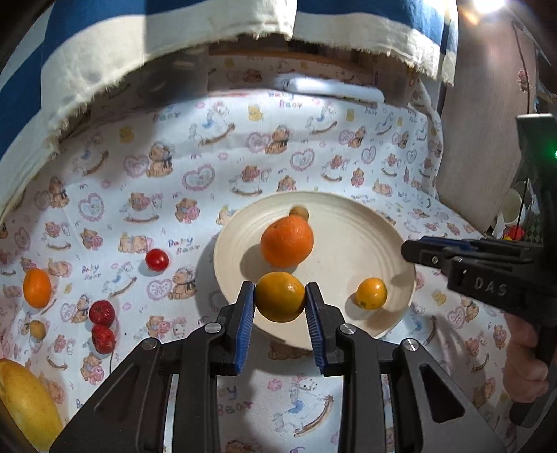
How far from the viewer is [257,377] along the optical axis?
0.130 m

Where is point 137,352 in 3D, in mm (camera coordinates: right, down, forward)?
(-51, 43, 56)

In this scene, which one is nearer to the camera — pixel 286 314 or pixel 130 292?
pixel 286 314

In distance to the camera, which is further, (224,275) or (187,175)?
(187,175)

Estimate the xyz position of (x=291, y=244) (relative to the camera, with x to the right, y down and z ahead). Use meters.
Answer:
(0.012, 0.010, 0.177)

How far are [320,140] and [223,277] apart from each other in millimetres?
202

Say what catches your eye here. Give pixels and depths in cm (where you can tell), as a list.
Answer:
- teddy-bear printed cloth (216, 163): 21.2 cm
- small tan ball-like fruit (299, 212)
- small yellow-orange kumquat (371, 293): 15.7 cm
- red cherry tomato (157, 260): 18.8 cm
- round yellow-orange citrus fruit (280, 297): 10.4 cm
- cream ridged plate (351, 222): 25.2 cm

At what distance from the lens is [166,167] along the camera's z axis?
0.187m

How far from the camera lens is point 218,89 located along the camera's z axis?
0.771 feet

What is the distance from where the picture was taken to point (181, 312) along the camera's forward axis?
165mm

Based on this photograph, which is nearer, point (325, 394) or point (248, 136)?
point (325, 394)

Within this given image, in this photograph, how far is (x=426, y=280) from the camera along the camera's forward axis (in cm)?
19.3

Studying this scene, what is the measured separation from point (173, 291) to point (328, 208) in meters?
0.201

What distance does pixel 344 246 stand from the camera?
22.5cm

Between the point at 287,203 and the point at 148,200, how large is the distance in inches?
6.35

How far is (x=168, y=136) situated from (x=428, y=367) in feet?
0.789

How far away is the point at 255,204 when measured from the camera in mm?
242

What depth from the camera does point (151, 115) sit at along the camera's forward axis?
0.156 m
